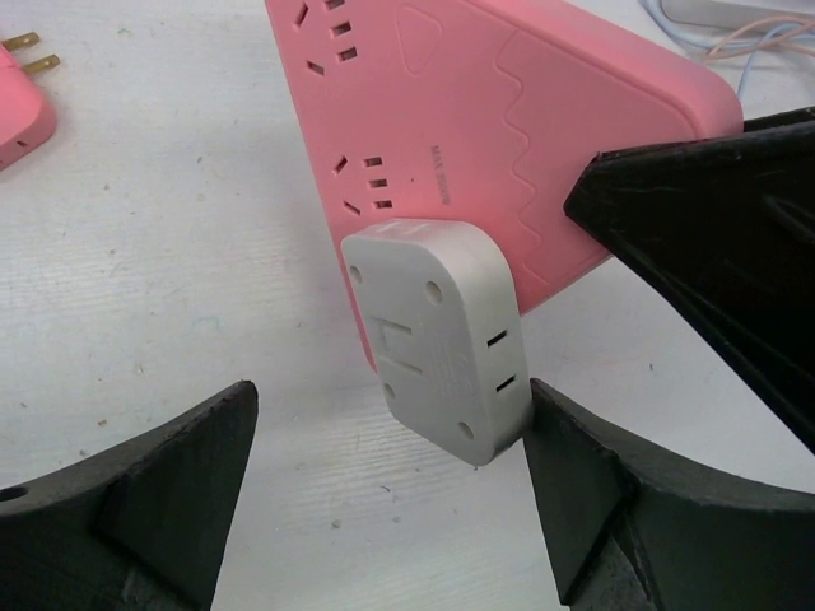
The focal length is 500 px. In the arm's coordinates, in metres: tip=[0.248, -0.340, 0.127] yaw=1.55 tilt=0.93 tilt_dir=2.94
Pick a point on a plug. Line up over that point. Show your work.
Plug: pixel (439, 336)
Where the gripper would land: (388, 391)
Gap right in the image ≈ 0.007 m
Gap up in the image ≈ 0.016 m
Image right, in the arm's axes = (cos(yaw), sin(yaw)) = (cos(1.55), sin(1.55)) = (0.021, 1.000)
Image up, in the arm's axes = (-sin(yaw), cos(yaw)) = (-1.000, 0.021)
Move = gap right × image right + gap up × image up = 0.007 × (0.021, 1.000) + 0.016 × (-1.000, 0.021) = (-0.016, 0.007) m
Goal = tip + move = (0.248, -0.340) + (-0.016, 0.007) = (0.232, -0.333) m
Distance to move = √((-0.016)² + 0.007²) = 0.017 m
Already lined up (within 0.02 m)? 0.017 < 0.02, so yes
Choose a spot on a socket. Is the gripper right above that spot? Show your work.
Socket: pixel (535, 127)
Where the gripper would land: (388, 391)
Gap right in the image ≈ 0.021 m
Gap up in the image ≈ 0.060 m
Image right, in the arm's axes = (cos(yaw), sin(yaw)) = (cos(1.55), sin(1.55)) = (0.021, 1.000)
Image up, in the arm's axes = (-sin(yaw), cos(yaw)) = (-1.000, 0.021)
Move = gap right × image right + gap up × image up = 0.021 × (0.021, 1.000) + 0.060 × (-1.000, 0.021) = (-0.060, 0.022) m
Goal = tip + move = (0.248, -0.340) + (-0.060, 0.022) = (0.188, -0.318) m
Distance to move = √((-0.060)² + 0.022²) = 0.064 m
Lined up (within 0.02 m)? 0.064 ≥ 0.02, so no
